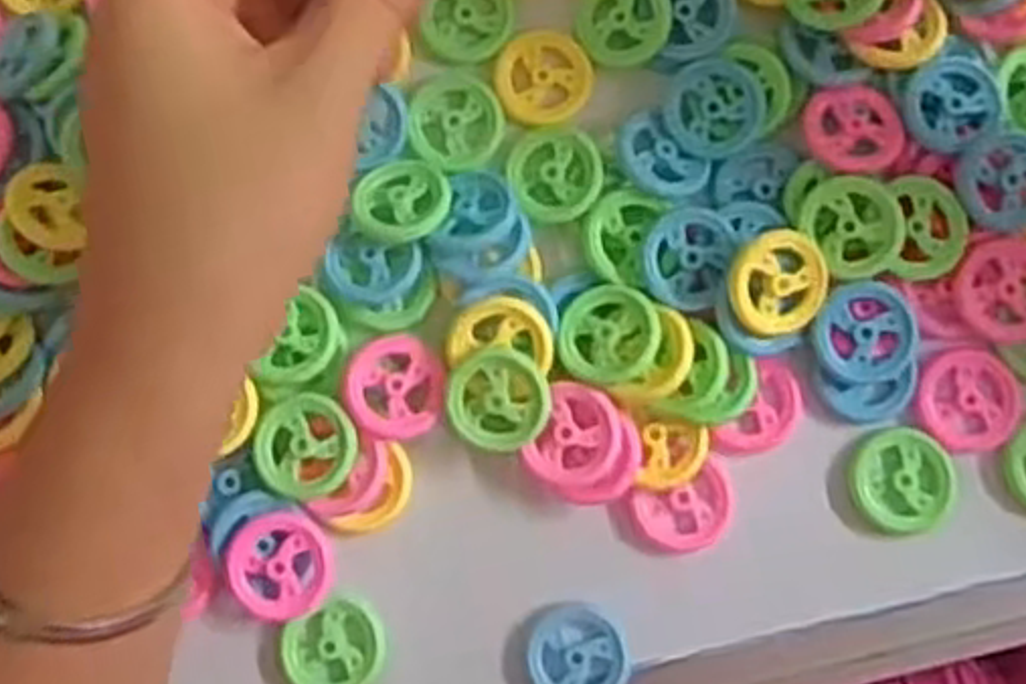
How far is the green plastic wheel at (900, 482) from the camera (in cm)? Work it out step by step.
Opposite edges: (844, 482), (957, 482)
Physical span ≈ 3.2 cm
Span in pixels = 957 − 844 = 113 px
Focal length ≈ 1320 px
Distance from the camera = focal length × physical span / span in pixels = 1320 × 3.2 / 113 = 37.4 cm
